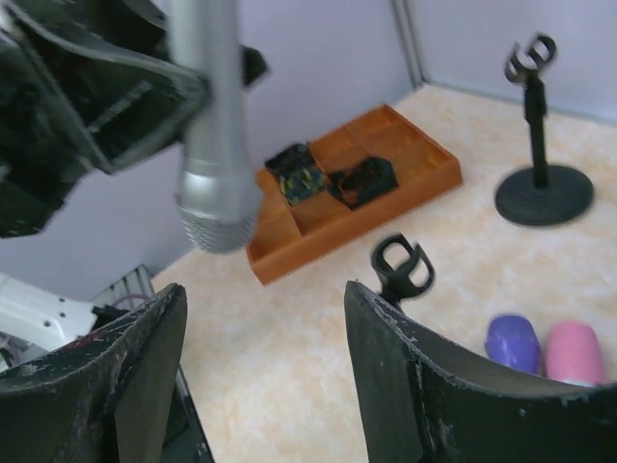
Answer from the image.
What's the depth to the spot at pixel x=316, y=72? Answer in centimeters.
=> Around 83.6 cm.
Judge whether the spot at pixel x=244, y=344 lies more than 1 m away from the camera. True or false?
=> false
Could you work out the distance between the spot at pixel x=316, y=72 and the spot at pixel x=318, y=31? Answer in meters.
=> Roughly 0.075 m.
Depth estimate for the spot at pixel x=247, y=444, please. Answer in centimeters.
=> The camera is 48.4 cm from the spot at pixel x=247, y=444.
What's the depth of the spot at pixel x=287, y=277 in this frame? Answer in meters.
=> I'd estimate 0.656 m.
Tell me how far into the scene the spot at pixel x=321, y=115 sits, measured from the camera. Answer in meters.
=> Its depth is about 0.884 m.
